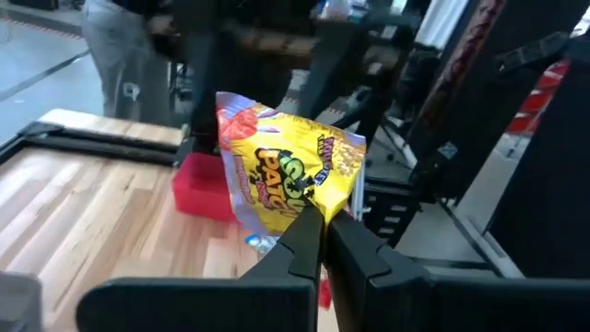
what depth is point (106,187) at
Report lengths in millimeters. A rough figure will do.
roughly 591 mm

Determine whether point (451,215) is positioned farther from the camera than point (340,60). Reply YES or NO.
YES

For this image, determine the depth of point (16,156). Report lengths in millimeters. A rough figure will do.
roughly 597 mm

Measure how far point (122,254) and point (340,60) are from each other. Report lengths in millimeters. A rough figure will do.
roughly 476 mm

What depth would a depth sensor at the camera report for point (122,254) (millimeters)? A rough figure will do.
roughly 478 mm

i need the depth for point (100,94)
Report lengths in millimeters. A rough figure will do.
roughly 2705 mm

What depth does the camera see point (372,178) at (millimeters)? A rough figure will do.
roughly 835 mm

